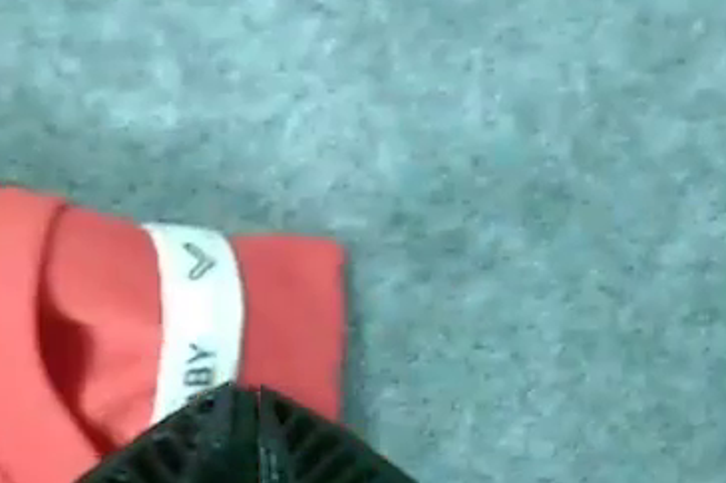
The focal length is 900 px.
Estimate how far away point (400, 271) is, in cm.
13.4
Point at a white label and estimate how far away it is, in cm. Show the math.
Position in the image: (195, 330)
Edges: (191, 227), (199, 392)
Span in the image = √((199 - 191)² + (392 - 227)²) = 165 px
Real span ≈ 2.3 cm
Depth = focal length × real span / span in the image = 900 × 2.3 / 165 = 12.5 cm
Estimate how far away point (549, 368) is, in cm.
13.9
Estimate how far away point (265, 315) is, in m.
0.130
